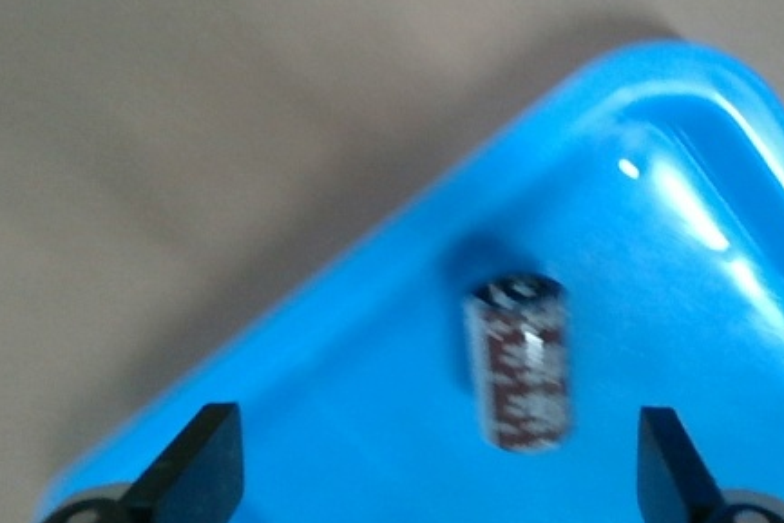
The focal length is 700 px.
[request] What is the lateral distance, with direction, from the gripper tips to the dark maroon capacitor in cm? No need to be exact. Digits only. Count right as positive.
[reply] +2
[request] How far must the end effector move forward until its tips are level with the dark maroon capacitor in cm? No need to be exact. Digits only.
[reply] 4
